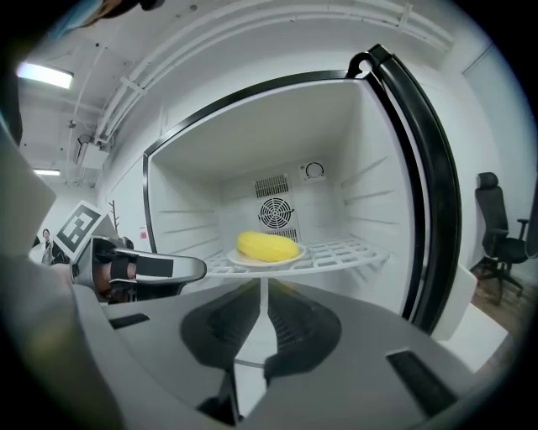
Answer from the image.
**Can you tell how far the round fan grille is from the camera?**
34 cm

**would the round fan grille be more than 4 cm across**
yes

